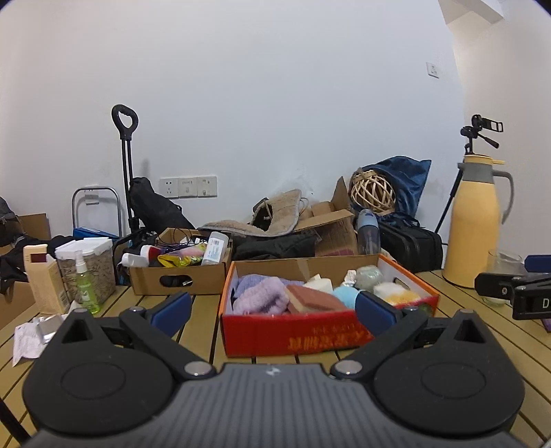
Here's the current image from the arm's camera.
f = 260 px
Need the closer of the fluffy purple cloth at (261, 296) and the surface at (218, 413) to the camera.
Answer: surface at (218, 413)
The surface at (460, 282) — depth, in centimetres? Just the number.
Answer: 47.9
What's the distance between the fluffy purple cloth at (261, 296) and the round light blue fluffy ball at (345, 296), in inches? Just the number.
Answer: 5.9
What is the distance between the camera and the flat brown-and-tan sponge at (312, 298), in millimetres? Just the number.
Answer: 375
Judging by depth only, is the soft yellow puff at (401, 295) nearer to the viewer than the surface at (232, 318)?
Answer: nope
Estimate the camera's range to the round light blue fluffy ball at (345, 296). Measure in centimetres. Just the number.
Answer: 42.4
